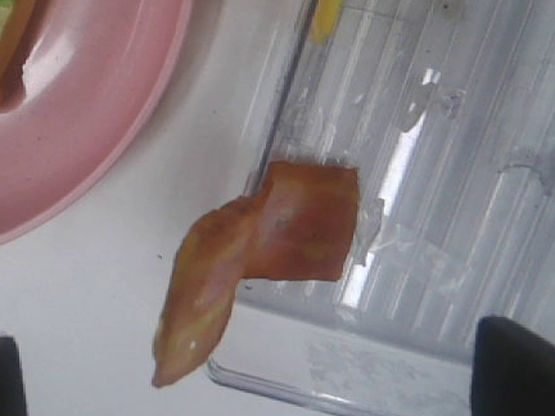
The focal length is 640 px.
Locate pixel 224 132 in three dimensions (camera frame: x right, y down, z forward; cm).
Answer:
(-1.9, -2.7, 22.8)

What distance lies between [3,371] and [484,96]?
189mm

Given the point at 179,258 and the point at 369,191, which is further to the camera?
the point at 369,191

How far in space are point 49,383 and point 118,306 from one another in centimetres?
4.1

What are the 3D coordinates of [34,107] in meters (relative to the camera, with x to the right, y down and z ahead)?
(-0.082, -0.034, 0.213)

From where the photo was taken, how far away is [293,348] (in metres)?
0.249

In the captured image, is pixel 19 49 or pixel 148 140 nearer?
pixel 19 49

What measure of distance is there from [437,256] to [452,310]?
0.076 ft

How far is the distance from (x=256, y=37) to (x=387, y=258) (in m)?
0.095

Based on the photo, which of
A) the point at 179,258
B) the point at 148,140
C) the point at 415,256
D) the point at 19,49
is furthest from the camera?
the point at 415,256

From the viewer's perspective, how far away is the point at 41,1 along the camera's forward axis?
0.205m

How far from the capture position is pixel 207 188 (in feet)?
0.762

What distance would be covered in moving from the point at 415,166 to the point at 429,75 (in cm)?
3.3

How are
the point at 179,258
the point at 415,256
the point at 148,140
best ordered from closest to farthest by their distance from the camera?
the point at 179,258 → the point at 148,140 → the point at 415,256

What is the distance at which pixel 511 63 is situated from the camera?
9.25 inches

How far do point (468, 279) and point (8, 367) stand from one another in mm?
186

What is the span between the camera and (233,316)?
9.62 inches

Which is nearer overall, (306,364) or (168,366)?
(168,366)

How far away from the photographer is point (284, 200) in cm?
22.6

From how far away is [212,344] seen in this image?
164 millimetres

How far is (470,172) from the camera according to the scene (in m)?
0.242

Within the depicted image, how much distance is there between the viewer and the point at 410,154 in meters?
0.238

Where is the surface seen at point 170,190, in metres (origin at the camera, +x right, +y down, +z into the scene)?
(-0.039, -0.006, 0.231)
